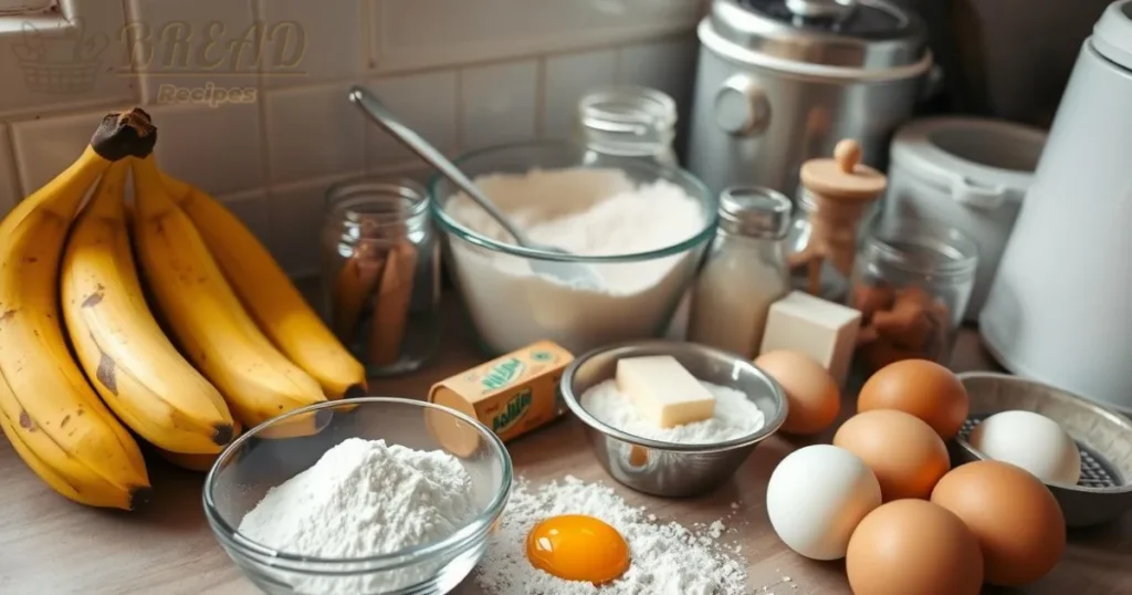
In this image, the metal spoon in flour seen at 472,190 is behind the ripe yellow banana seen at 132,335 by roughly 139 millimeters.
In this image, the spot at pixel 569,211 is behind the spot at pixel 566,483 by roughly 177 millimeters.
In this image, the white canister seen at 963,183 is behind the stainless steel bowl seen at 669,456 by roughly 172 millimeters.
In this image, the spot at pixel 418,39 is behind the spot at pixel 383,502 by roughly 250 millimeters.
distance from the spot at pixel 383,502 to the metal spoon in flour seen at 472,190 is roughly 273 millimeters
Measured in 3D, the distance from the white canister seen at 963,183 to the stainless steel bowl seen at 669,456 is 320 millimeters.
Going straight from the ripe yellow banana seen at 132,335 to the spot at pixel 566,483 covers 262 millimeters.
